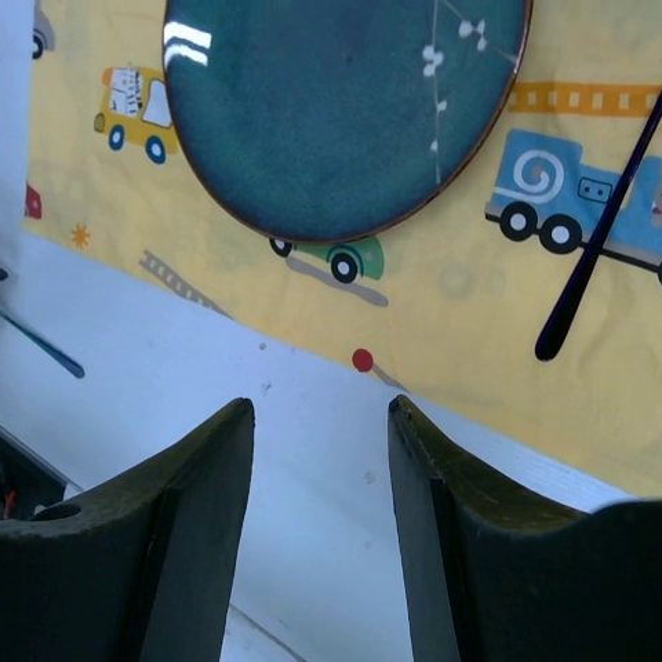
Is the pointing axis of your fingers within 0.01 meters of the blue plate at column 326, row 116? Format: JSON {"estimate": false}
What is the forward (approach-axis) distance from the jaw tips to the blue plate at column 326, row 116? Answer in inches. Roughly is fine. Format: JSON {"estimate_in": 8}
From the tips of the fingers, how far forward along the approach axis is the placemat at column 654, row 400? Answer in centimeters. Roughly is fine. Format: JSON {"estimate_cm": 5}
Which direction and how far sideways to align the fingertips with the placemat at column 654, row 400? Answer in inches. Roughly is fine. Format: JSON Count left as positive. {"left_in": -6}
